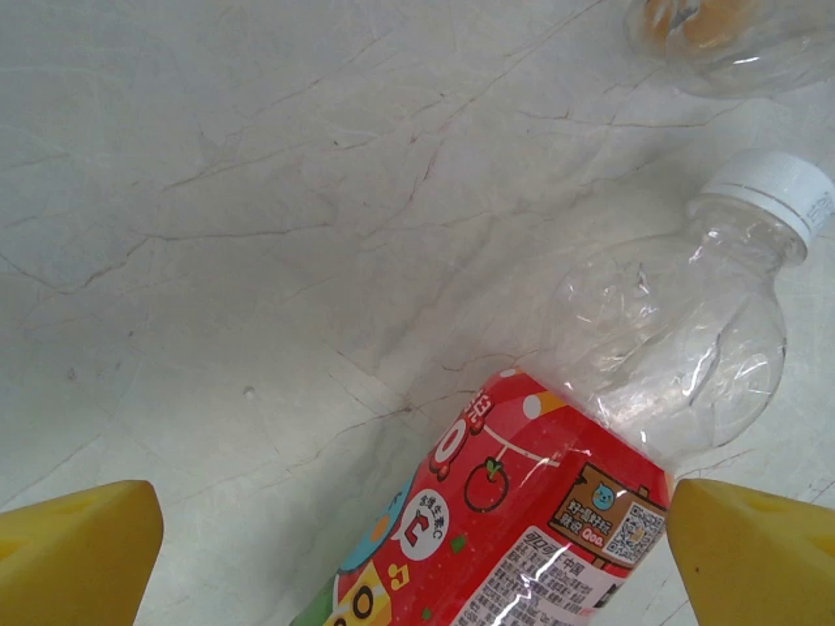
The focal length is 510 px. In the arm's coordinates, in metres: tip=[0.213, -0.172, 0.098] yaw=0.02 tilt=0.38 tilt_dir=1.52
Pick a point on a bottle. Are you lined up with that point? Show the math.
Bottle: at (726, 48)
Spot straight below the gripper: (405, 400)
Gap right in the image ≈ 0.103 m
Gap up in the image ≈ 0.114 m
Image right, in the arm's axes = (cos(yaw), sin(yaw)) = (cos(0.02), sin(0.02)) = (1.000, 0.020)
Image up, in the arm's axes = (-sin(yaw), cos(yaw)) = (-0.020, 1.000)
Move = gap right · image right + gap up · image up = 0.103 · (1.000, 0.020) + 0.114 · (-0.020, 1.000) = (0.101, 0.116) m
Target = tip + move = (0.213, -0.172) + (0.101, 0.116) = (0.314, -0.056) m
Distance to move = √(0.101² + 0.116²) = 0.154 m
Lined up (within 0.02 m)? 0.154 ≥ 0.02, so no
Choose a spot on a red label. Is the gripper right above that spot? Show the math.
Red label: at (529, 501)
Spot straight below the gripper: (405, 400)
Gap right in the image ≈ 0.026 m
Gap up in the image ≈ -0.009 m
Image right, in the arm's axes = (cos(yaw), sin(yaw)) = (cos(0.02), sin(0.02)) = (1.000, 0.020)
Image up, in the arm's axes = (-sin(yaw), cos(yaw)) = (-0.020, 1.000)
Move = gap right · image right + gap up · image up = 0.026 · (1.000, 0.020) + (-0.009) · (-0.020, 1.000) = (0.026, -0.008) m
Target = tip + move = (0.213, -0.172) + (0.026, -0.008) = (0.239, -0.180) m
Distance to move = √(0.026² + (-0.008)²) = 0.027 m
Lined up (within 0.02 m)? 0.027 ≥ 0.02, so no
